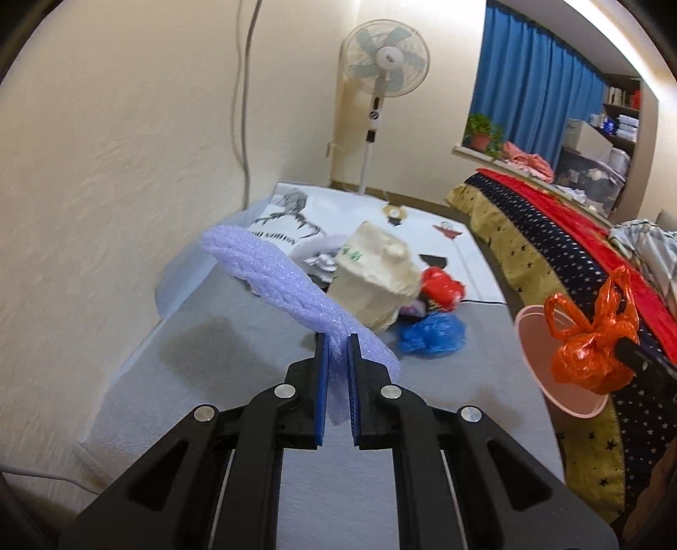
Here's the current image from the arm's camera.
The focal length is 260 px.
range to the red bag at (441, 285)	14.1 inches
depth offset the fan at (383, 63) relative to the pink bin at (529, 339)	18.9 inches
the grey mat at (210, 380) to the pink bin at (529, 339) straight line	21.6 inches
more distant of the cream paper bag at (376, 279) / the grey mat at (210, 380)	the cream paper bag
the blue plastic bag at (431, 339) depth (from camera)	10.5 inches
the surface at (348, 357) depth	4.1 inches
the surface at (417, 116) z distance from camera	51.1 inches
sensor-to-surface at (508, 135) distance	67.0 inches
